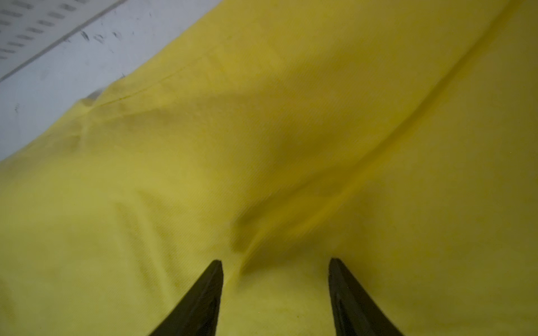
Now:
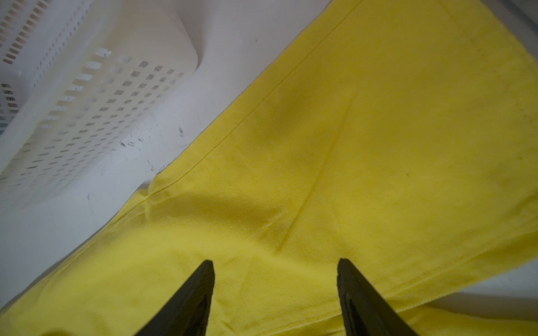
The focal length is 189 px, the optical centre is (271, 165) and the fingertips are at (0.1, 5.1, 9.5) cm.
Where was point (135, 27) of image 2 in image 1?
out of view
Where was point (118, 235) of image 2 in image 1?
[32, 164]
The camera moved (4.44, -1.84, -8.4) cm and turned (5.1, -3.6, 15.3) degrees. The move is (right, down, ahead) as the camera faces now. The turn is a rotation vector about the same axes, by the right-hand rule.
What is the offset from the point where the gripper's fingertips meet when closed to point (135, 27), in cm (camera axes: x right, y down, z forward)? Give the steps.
In image 1: out of view, so can't triangulate
Depth ~ 11.0 cm
Right of the camera ~ -8.0 cm
Down from the camera ~ -7.5 cm
From the fingertips = (right, down, depth) - fingertips = (-8.0, -7.5, 11.0) - (0.1, 5.1, 9.5) = (-8.1, -12.6, 1.5) cm
Would closing now pinch that exact spot? no
